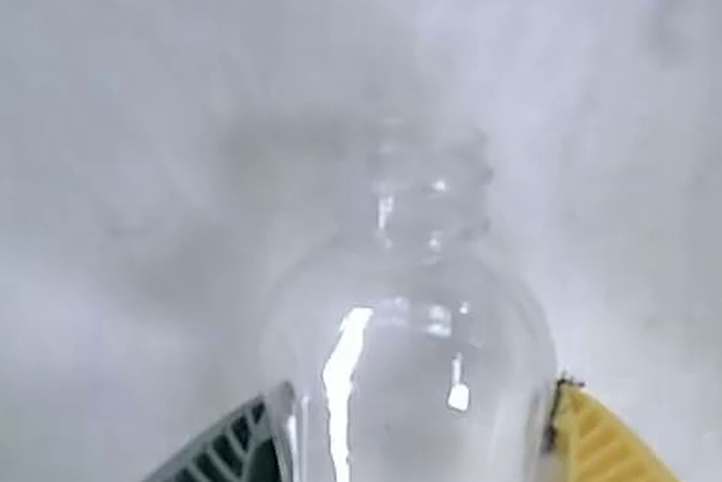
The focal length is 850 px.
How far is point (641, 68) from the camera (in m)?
0.121
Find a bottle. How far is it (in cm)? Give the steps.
Pixel: (414, 350)
Edges: (293, 434), (541, 434)
Apparent size = 541 - 293 = 248 px
Actual size ≈ 3.7 cm
Depth = focal length × actual size / apparent size = 850 × 3.7 / 248 = 12.7 cm
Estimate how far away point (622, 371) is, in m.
0.142
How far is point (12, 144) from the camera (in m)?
0.127
